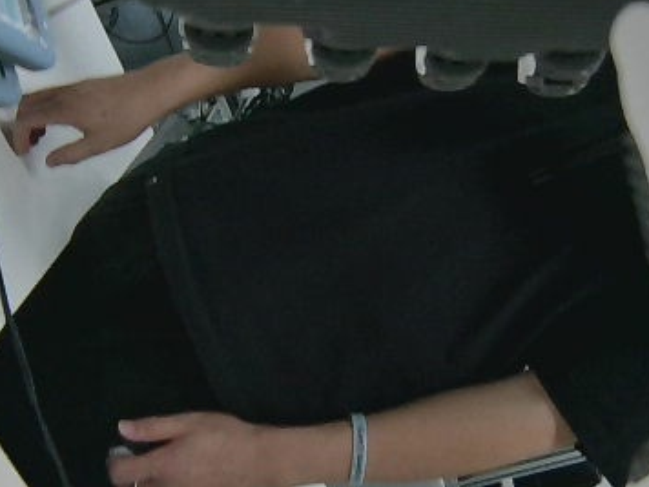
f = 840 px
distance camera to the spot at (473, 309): 0.795 m
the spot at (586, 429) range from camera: 0.775 m
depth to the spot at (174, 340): 0.828 m
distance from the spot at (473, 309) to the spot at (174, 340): 0.291 m
